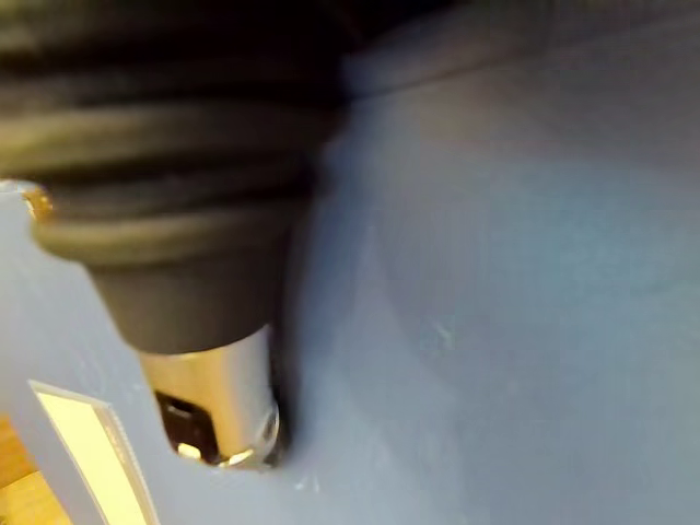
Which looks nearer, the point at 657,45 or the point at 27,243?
the point at 657,45

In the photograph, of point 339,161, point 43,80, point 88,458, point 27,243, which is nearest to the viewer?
point 43,80

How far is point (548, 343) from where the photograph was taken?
7.5 centimetres

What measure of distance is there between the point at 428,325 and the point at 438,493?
49 mm

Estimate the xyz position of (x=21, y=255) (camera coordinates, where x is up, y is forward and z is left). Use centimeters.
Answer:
(0.8, 13.2, 13.0)

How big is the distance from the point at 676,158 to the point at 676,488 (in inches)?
3.38

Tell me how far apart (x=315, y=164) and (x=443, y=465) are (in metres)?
0.079

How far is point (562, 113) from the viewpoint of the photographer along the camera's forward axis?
7.2 centimetres

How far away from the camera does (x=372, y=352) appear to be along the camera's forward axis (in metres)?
0.091

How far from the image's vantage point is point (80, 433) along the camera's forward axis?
7.30 inches

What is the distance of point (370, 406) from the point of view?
0.089 m

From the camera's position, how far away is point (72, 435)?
7.71 inches

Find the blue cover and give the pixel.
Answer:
[492, 275]

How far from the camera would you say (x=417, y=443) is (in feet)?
0.283

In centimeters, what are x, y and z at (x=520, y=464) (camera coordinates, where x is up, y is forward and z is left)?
(-4.4, 7.7, -4.2)

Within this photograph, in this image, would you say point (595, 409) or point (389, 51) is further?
point (595, 409)

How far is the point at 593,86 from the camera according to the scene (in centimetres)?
6.9

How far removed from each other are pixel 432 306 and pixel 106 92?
7.8 centimetres
